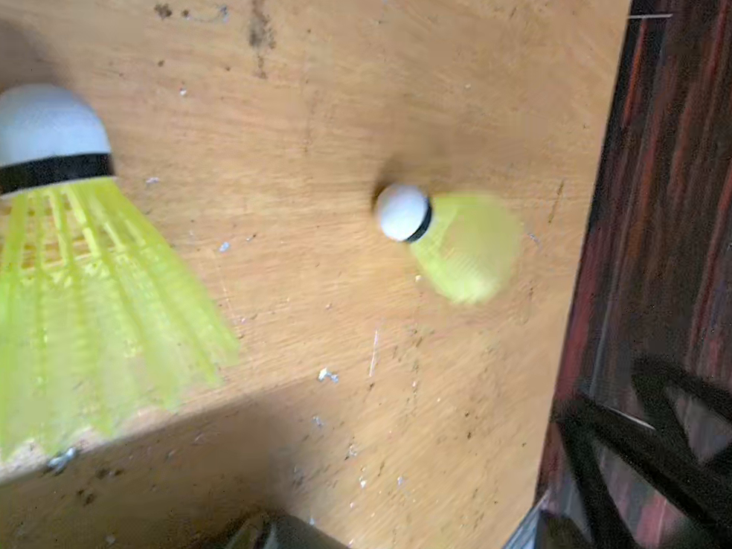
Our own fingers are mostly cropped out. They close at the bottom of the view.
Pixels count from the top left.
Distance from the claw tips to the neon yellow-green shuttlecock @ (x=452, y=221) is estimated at 25 centimeters.
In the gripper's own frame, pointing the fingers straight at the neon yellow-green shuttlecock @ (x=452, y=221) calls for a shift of 4 centimeters right and 4 centimeters down.
